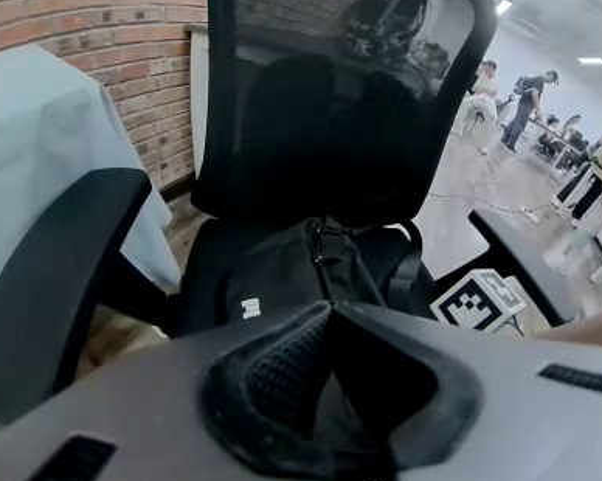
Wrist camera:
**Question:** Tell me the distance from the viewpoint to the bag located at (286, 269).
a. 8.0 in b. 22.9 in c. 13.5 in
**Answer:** c.

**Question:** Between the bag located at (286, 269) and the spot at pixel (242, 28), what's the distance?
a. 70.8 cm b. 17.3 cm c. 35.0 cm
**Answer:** c.

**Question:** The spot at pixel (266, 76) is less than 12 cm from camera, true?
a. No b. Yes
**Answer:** a.

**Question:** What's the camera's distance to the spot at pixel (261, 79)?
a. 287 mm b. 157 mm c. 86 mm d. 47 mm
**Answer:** a.

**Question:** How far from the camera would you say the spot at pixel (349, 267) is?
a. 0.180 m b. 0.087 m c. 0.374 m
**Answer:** c.

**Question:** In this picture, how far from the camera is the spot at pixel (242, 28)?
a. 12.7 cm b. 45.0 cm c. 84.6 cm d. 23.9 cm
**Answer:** d.

